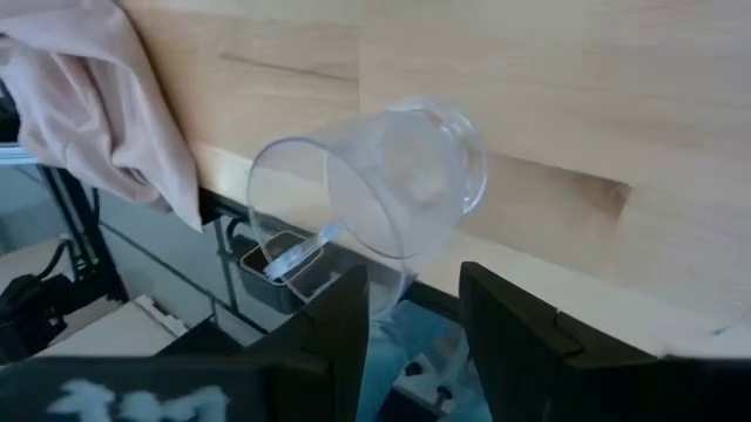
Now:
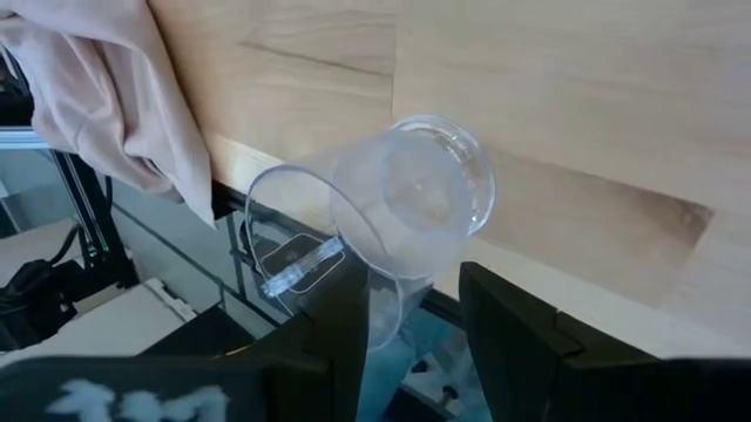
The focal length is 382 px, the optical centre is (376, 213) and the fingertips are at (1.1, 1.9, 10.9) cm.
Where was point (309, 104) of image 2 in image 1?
[285, 111]
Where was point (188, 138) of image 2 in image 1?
[173, 147]
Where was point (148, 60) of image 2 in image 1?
[133, 74]
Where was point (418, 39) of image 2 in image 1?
[380, 46]
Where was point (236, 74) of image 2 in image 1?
[217, 86]
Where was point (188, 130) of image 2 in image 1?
[173, 139]
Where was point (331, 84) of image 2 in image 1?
[304, 91]
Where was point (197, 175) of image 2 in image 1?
[184, 183]
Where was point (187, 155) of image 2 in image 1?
[173, 164]
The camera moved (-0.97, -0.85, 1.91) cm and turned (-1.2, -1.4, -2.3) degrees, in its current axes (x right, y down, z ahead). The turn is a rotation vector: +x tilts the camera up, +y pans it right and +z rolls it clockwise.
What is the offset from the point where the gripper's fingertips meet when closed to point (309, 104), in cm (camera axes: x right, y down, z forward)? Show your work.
In image 1: (285, 111)
Lens distortion: small
Without the rotation = (285, 111) rotated by (1.2, 1.4, 2.3) degrees = (299, 100)
Parallax in x = 299 - 309 = -10 px
Pixels from centre = 299 - 376 = -77 px
Depth = (focal length × move right - pixels from centre × move ahead) / parallax = (382 × (-0.97) - (-77) × 1.91) / (-10) = (-370.54 - (-147.07)) / (-10) = -223.47 / (-10) = 22.3 cm
Right of the camera = (x - centre x) × depth / focal length = (309 - 376) × 22.3 / 382 = -3.9 cm
Down from the camera = (y - centre y) × depth / focal length = (104 - 213) × 22.3 / 382 = -6.4 cm
Offset = (right, down, depth) - fingertips = (-3.9, -6.4, 22.3) - (1.1, 1.9, 10.9) = (-5.0, -8.3, 11.4) cm
Would the fingertips close on that exact spot? no
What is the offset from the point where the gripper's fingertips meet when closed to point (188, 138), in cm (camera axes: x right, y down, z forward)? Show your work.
In image 1: (173, 147)
Lens distortion: small
Without the rotation = (173, 147) rotated by (1.2, 1.4, 2.3) degrees = (187, 132)
Parallax in y = 132 - 138 = -6 px, too small to triangulate
Depth ≈ 29.3 cm
Right of the camera ≈ -14.6 cm
Down from the camera ≈ -5.7 cm
Offset = (right, down, depth) - fingertips = (-14.6, -5.7, 29.3) - (1.1, 1.9, 10.9) = (-15.7, -7.6, 18.4) cm
Would the fingertips close on that exact spot? no
